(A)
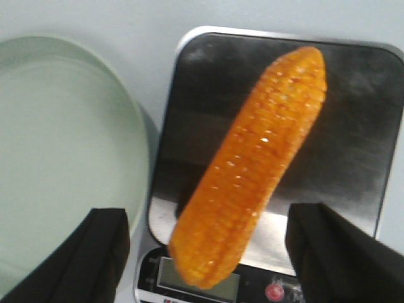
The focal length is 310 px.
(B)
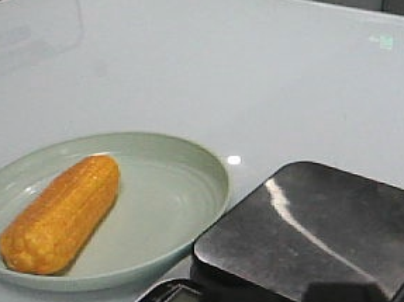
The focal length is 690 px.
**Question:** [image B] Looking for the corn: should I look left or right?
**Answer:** Left

